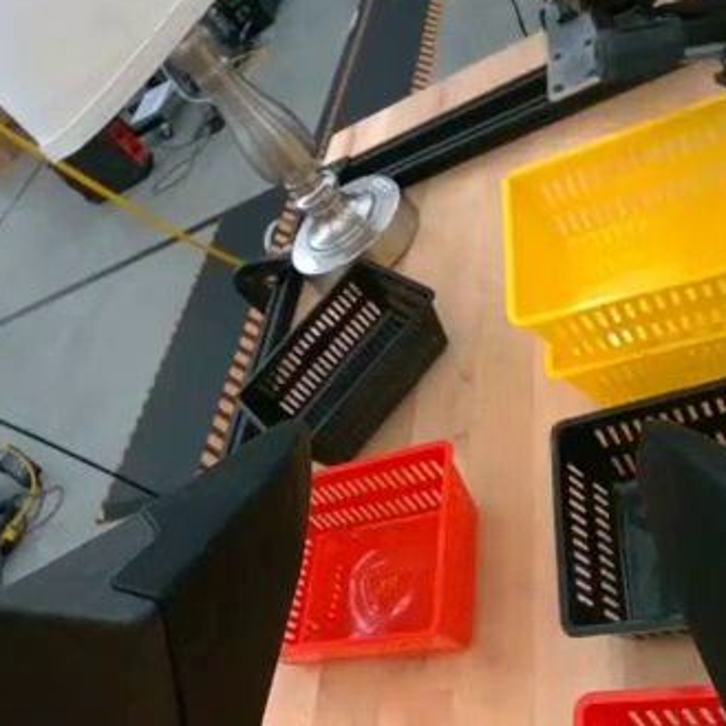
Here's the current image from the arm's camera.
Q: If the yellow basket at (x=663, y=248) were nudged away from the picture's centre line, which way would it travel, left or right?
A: Right
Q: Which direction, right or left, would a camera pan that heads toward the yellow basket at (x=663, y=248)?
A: Right
